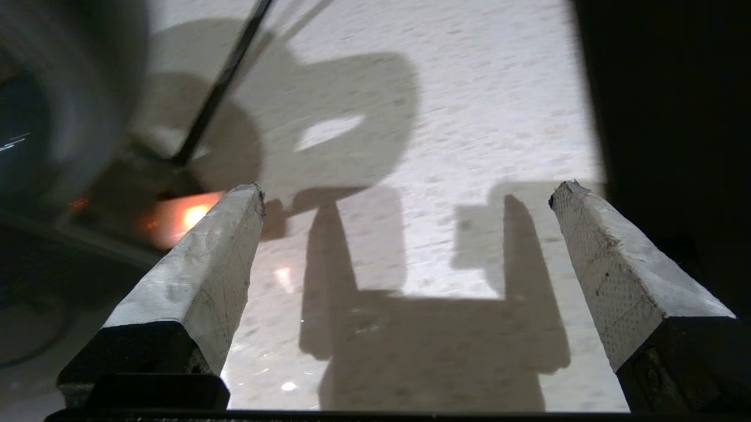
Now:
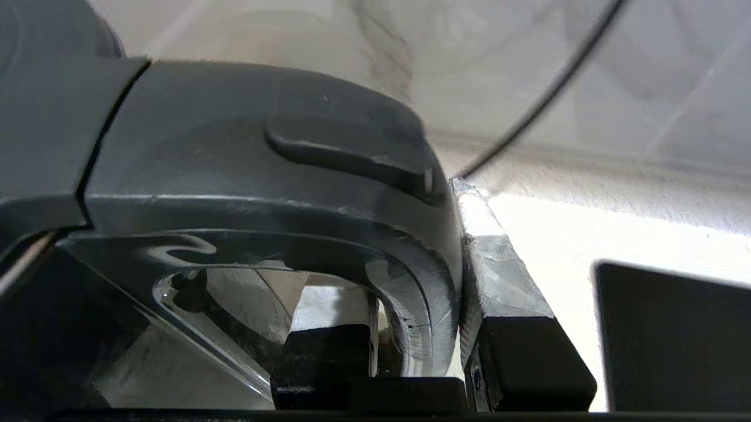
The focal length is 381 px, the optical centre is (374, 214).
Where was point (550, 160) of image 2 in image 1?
out of view
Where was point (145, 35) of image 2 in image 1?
out of view
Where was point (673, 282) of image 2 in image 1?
out of view
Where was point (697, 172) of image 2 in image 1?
out of view
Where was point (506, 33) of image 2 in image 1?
out of view
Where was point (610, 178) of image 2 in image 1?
out of view
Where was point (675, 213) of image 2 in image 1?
out of view
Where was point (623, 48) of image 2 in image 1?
out of view
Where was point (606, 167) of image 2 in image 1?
out of view
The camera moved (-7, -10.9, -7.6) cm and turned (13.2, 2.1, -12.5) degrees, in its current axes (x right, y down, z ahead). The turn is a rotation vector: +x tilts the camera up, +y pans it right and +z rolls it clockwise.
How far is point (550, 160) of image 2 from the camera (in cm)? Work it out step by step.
Match in image 1: out of view, so can't triangulate
Estimated depth ≈ 32.4 cm
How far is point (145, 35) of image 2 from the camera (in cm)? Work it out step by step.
Match in image 1: out of view, so can't triangulate
Estimated depth ≈ 28.4 cm
